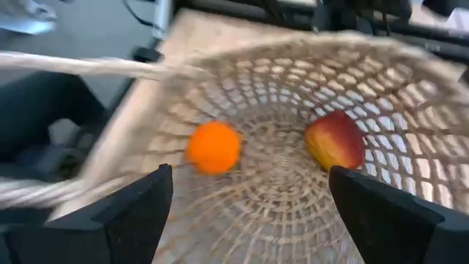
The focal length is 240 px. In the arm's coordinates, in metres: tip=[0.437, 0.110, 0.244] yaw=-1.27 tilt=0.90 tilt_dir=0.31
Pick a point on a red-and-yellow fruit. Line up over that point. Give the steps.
Red-and-yellow fruit: at (334, 134)
Going straight down, the gripper lands at: (241, 240)
Gap right in the image ~ 0.125 m
Gap up in the image ~ 0.122 m
Image right, in the arm's axes = (cos(yaw), sin(yaw)) = (cos(-1.27), sin(-1.27)) = (0.296, -0.955)
Image up, in the arm's axes = (-sin(yaw), cos(yaw)) = (0.955, 0.296)
Move = gap right * image right + gap up * image up = 0.125 * (0.296, -0.955) + 0.122 * (0.955, 0.296) = (0.154, -0.083) m
New position = tip + move = (0.437, 0.110) + (0.154, -0.083) = (0.591, 0.027) m
Length of the move = sqrt(0.154**2 + (-0.083)**2) = 0.175 m
Lined up already (within 0.02 m)? 0.175 >= 0.02, so no
